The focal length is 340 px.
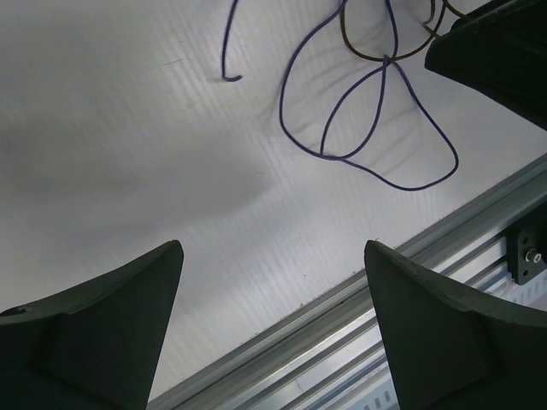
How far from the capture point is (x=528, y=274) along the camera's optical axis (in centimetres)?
30.8

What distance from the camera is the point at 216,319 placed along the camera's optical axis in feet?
0.699

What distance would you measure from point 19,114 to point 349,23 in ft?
0.536

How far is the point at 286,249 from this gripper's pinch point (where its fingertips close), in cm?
6.5

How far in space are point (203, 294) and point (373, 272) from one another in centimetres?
10.8

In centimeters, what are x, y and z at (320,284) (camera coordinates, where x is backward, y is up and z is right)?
(-23.3, -4.9, 4.0)

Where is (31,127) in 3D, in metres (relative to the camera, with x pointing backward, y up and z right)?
(-0.144, 0.037, -0.099)

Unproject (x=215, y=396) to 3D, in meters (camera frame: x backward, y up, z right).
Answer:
(-0.240, -0.132, -0.034)

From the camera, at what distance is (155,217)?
0.578 ft

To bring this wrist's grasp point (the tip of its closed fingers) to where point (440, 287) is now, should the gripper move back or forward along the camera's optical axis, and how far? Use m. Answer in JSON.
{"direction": "back", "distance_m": 0.061}

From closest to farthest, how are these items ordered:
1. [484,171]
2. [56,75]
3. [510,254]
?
[56,75] < [484,171] < [510,254]

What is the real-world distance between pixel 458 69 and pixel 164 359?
228 millimetres

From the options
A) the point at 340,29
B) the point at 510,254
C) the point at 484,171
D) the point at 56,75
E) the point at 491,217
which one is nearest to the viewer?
the point at 56,75

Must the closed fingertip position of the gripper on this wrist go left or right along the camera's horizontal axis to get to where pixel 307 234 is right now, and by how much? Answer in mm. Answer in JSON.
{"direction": "right", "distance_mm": 29}

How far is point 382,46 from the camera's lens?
7.26 inches

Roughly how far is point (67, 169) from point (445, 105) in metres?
0.225

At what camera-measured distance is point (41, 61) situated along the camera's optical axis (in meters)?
0.138

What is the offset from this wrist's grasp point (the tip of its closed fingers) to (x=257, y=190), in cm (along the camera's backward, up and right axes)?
(-4.1, 3.0, -0.2)

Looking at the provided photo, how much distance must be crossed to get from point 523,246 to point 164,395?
320mm

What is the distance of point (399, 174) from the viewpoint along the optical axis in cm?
22.2

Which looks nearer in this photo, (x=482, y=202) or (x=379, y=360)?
(x=482, y=202)

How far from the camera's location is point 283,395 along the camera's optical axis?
26.2 cm

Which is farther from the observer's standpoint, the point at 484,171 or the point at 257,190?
the point at 484,171

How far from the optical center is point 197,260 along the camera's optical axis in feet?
0.634

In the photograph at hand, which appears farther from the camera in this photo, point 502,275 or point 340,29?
point 502,275

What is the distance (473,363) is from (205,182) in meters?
0.142

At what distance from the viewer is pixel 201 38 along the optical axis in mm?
154
